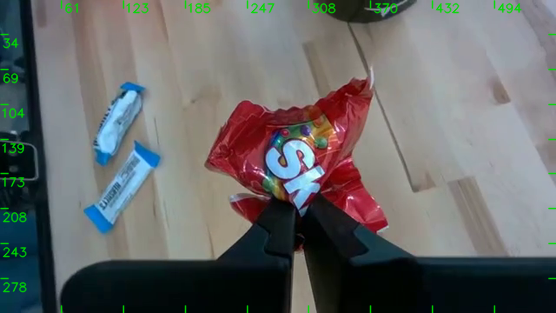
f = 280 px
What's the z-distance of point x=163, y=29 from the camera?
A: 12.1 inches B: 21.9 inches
A
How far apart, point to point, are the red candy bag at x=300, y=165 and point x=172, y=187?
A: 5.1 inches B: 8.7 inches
B
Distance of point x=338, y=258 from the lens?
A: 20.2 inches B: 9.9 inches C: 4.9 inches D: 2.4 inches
D
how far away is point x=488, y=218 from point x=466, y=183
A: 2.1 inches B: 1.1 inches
B
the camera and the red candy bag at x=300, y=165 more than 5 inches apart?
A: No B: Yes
A
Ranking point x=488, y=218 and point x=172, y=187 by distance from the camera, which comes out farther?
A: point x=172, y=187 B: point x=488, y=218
A
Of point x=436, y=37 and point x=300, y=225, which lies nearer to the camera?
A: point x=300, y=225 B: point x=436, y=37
A
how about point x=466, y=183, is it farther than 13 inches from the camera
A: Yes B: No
B
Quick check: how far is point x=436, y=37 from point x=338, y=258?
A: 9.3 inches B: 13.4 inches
A
